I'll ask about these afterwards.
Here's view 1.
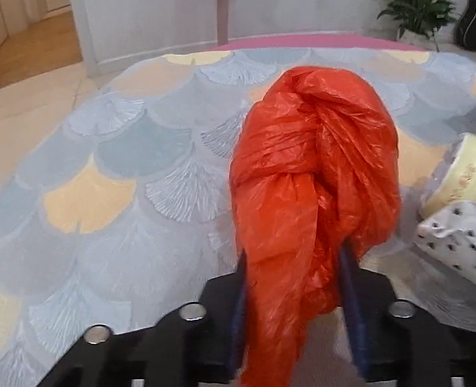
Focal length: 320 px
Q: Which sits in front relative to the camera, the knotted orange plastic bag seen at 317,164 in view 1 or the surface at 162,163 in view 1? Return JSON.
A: {"value": "knotted orange plastic bag seen at 317,164 in view 1"}
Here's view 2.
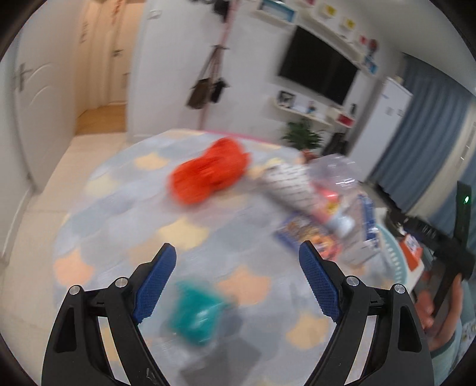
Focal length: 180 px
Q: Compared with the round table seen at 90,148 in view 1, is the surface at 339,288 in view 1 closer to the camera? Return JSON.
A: {"value": true}
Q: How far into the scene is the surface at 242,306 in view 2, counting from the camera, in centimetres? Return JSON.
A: {"value_cm": 17.2}
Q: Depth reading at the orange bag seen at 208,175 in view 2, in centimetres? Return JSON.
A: {"value_cm": 23.6}
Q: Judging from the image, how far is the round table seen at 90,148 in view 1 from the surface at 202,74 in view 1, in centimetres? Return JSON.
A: {"value_cm": 9.7}
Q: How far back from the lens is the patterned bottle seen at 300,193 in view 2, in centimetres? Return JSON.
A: {"value_cm": 25.1}
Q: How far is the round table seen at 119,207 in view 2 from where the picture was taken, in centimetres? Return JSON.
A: {"value_cm": 21.2}
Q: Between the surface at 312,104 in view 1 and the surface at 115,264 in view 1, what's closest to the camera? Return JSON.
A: {"value": "surface at 312,104 in view 1"}
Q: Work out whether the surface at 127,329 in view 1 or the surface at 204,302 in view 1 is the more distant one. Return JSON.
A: {"value": "surface at 127,329 in view 1"}
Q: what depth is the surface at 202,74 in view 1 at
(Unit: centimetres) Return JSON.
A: {"value_cm": 22.7}
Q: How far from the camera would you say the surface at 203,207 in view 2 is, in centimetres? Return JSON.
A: {"value_cm": 25.8}
